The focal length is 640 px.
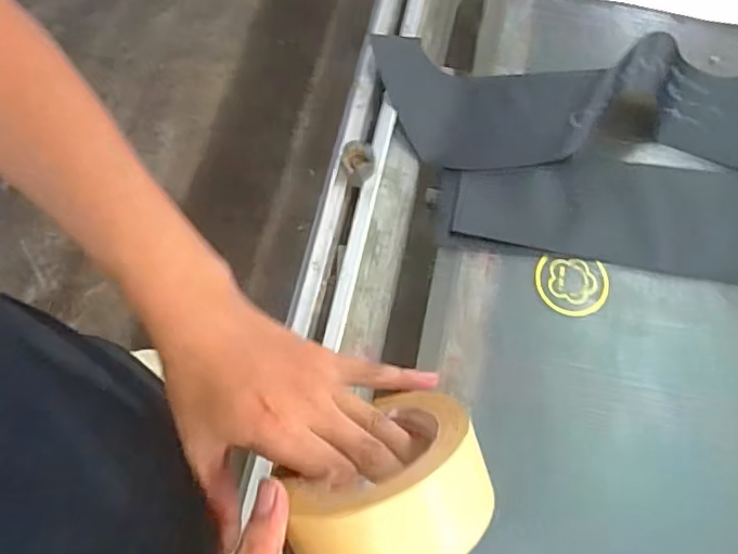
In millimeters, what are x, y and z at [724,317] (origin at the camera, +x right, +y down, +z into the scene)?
(384, 44, 641)

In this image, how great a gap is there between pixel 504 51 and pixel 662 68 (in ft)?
0.664

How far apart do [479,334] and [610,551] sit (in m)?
0.242

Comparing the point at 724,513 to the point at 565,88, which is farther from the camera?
the point at 565,88

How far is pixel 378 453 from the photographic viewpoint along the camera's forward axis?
355 millimetres

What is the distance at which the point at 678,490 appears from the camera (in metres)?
0.599

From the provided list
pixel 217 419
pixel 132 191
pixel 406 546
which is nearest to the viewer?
pixel 406 546

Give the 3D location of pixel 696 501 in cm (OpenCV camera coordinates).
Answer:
(32.3, 22.2, 59.3)

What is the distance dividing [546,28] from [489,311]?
1.323ft

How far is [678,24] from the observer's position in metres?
0.774

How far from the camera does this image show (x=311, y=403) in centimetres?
35.6

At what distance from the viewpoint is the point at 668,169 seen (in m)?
0.702

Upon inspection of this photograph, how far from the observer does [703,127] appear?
0.718m

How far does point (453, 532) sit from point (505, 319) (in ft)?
1.175

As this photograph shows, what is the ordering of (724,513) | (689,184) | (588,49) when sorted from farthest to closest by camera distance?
(588,49), (689,184), (724,513)

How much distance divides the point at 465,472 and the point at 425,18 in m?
0.661

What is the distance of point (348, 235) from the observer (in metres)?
0.693

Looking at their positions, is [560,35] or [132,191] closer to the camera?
[132,191]

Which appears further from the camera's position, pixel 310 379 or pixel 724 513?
pixel 724 513

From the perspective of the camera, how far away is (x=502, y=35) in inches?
31.87

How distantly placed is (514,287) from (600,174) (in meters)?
0.181

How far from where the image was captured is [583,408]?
24.60 inches

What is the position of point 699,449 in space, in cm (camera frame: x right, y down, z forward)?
(33.1, 17.3, 60.2)
